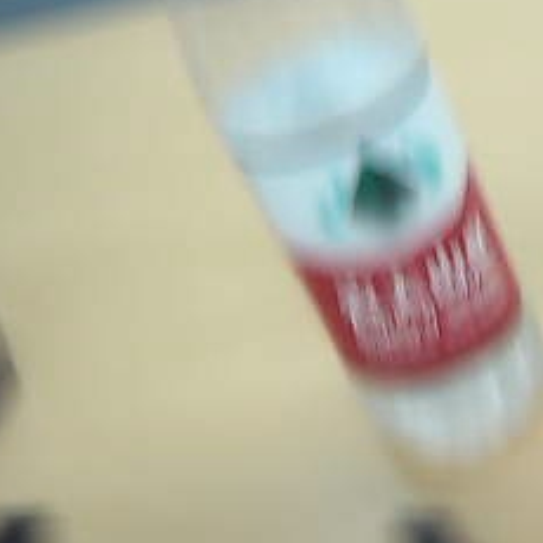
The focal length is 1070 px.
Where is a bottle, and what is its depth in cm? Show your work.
Pixel: (310, 69)
Opposite edges: (232, 151), (427, 62)
Span in the image = sqrt((427 - 232)^2 + (151 - 62)^2) = 214 px
True span ≈ 5.7 cm
Depth = focal length * true span / span in the image = 1070 * 5.7 / 214 = 28.5 cm
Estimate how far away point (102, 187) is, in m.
0.611
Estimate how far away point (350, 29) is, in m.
0.270
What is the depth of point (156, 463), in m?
0.391
